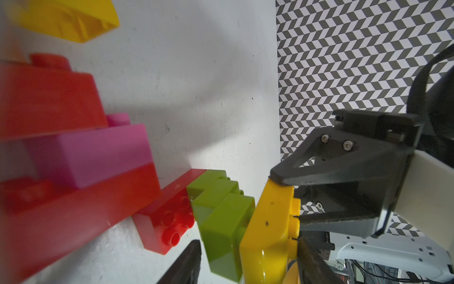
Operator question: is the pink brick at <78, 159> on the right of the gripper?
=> No.
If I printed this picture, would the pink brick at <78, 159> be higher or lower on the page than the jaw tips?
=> Higher.
